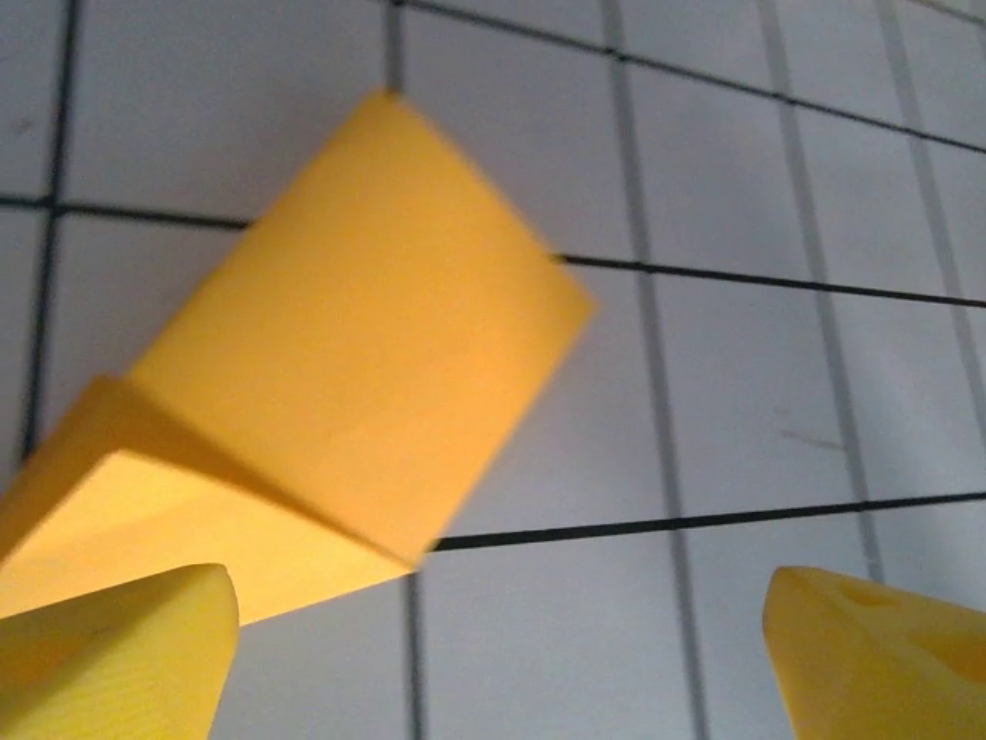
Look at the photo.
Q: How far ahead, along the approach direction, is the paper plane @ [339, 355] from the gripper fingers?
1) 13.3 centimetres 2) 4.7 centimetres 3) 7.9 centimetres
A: 3)
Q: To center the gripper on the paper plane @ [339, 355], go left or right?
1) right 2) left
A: 2)
